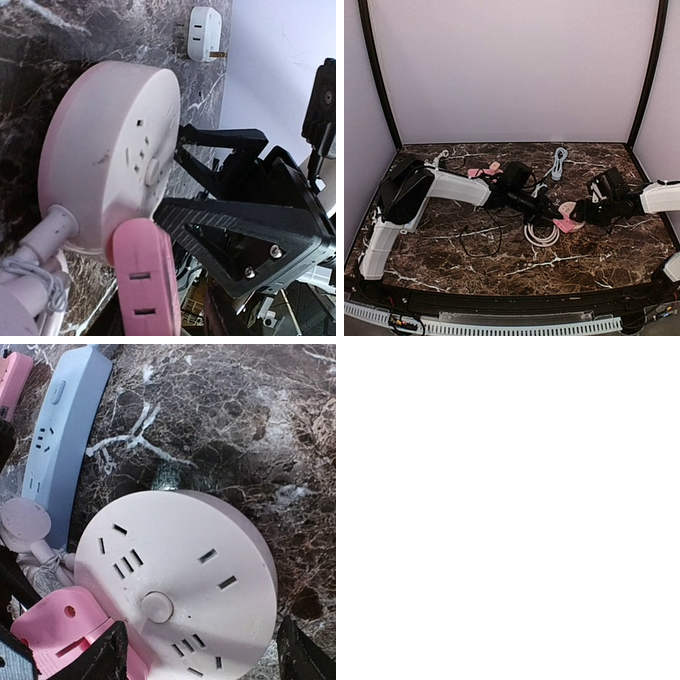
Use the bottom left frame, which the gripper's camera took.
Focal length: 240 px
Estimate the straight-line distance from the gripper tips to the pink plug at (58, 631). (in centimeters)
Answer:
approx. 6.6 cm
The round socket at (177, 582): how far in front of the fingers, along the direction the hand points? (in centimeters)
Answer:
approx. 0.9 cm
what's the in-plane offset to the pale blue power strip at (62, 435) from the tool tip's line
(in centimeters)
Answer:
left: 9.5 cm; up: 7.5 cm
Where do I need to move, side to side and up and down, to be pointing at the round socket at (177, 582)? (in centimeters)
Answer:
left: 1.0 cm; up: 2.3 cm
What's the forward offset of the pale blue power strip at (62, 435) from the fingertips along the tool axis? (in centimeters)
Answer:
approx. 8.4 cm
